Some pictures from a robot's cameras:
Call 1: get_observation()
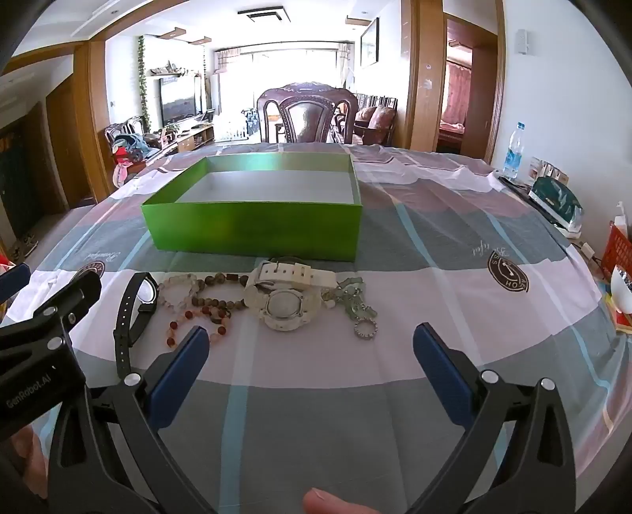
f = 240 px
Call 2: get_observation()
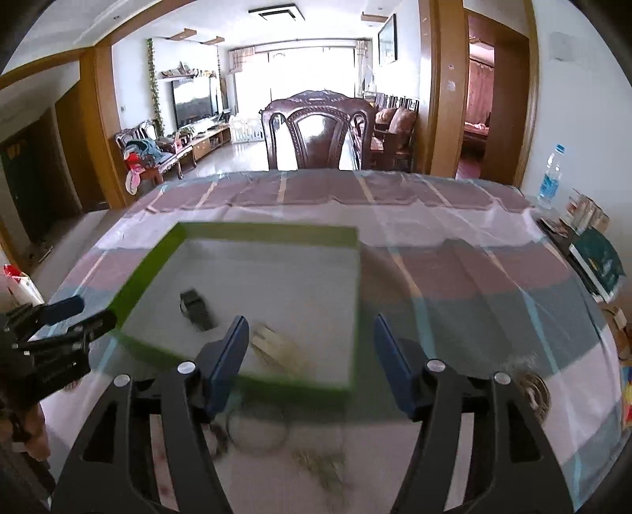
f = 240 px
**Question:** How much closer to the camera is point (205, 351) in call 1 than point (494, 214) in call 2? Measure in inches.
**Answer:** 14.1 in.

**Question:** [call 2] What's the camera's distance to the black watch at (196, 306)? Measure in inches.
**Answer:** Approx. 10.0 in.

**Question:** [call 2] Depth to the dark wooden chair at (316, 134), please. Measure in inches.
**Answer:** Approx. 34.1 in.

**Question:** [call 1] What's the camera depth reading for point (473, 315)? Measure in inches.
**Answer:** Approx. 8.4 in.

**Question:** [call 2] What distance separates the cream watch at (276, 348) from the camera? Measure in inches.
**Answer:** Approx. 7.9 in.

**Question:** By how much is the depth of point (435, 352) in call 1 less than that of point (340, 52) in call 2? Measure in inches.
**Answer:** 148.1 in.

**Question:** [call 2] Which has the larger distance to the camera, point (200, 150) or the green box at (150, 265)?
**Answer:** Point (200, 150).

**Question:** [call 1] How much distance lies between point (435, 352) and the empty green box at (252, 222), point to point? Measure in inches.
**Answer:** Approx. 8.7 in.

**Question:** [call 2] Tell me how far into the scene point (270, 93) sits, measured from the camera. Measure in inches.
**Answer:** Approx. 175.6 in.

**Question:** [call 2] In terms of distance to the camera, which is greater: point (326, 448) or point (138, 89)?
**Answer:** Point (138, 89).

